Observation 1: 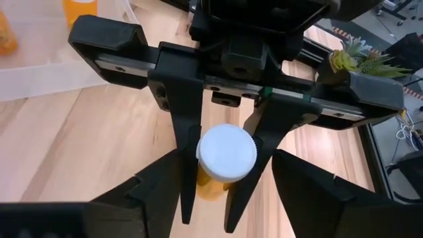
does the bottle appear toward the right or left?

Left

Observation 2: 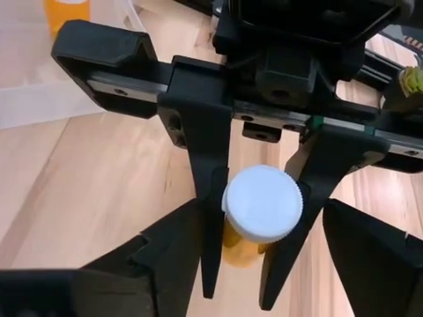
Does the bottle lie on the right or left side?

Left

